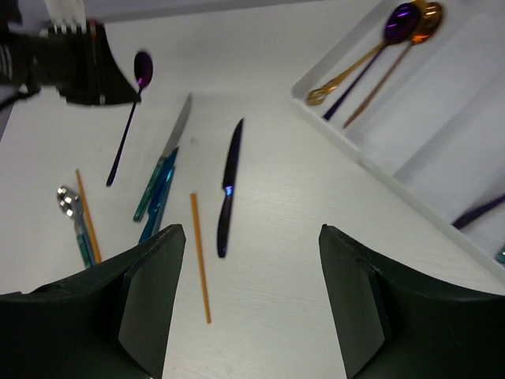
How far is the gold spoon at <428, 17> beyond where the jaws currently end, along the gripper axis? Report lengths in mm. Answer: Roughly 363 mm.
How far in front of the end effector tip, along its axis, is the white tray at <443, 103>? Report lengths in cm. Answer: Close to 26.2 cm.
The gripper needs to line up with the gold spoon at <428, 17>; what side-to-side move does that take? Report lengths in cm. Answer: For the gold spoon at <428, 17>: 23.7 cm to the right.
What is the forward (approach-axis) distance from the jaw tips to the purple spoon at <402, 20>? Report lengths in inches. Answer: Still 14.5 in.
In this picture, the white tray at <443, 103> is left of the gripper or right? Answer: Right, no doubt.
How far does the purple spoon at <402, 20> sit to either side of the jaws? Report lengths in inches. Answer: About 8.1 in to the right, I think.
